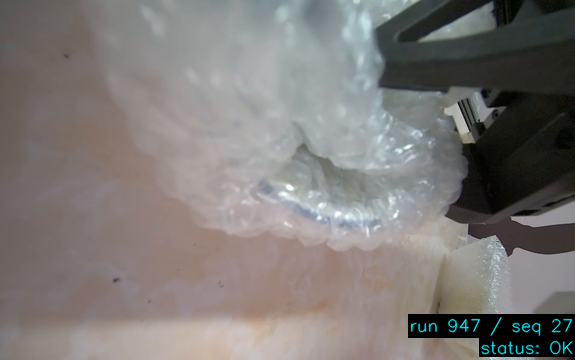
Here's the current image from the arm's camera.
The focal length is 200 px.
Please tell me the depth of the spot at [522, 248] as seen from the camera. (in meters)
0.438
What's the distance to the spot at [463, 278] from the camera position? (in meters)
0.322
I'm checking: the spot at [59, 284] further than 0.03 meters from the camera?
yes
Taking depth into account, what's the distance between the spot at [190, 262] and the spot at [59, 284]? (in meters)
0.041
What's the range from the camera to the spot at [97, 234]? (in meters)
0.076
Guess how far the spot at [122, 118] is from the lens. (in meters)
0.081
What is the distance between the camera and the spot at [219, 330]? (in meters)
0.103
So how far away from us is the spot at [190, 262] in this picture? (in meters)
0.095
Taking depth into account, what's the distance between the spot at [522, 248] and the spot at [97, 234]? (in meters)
0.687
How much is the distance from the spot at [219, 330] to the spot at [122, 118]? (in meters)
0.102
